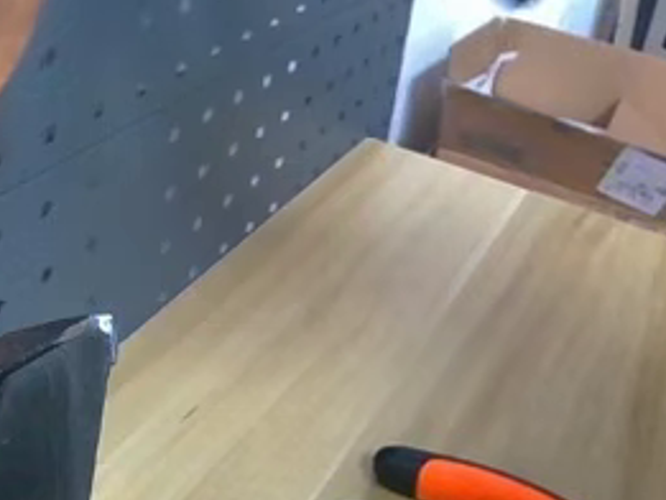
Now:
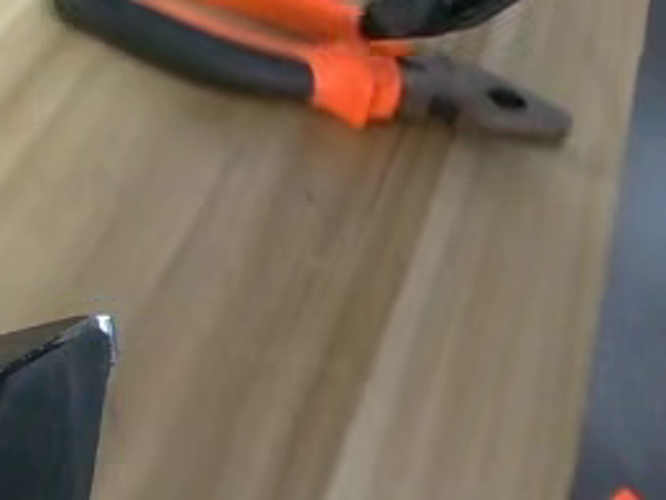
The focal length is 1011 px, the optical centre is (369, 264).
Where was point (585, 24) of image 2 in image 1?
out of view
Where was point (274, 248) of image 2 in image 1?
out of view
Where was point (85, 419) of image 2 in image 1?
on the gripper
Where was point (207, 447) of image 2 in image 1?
out of view
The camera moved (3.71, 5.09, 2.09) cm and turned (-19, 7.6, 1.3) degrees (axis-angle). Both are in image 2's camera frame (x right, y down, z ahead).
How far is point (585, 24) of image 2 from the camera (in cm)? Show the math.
Same point in image 1: out of view, so can't triangulate
Depth: about 34.6 cm
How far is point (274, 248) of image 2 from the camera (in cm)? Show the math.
Same point in image 1: out of view, so can't triangulate
Depth: about 24.9 cm
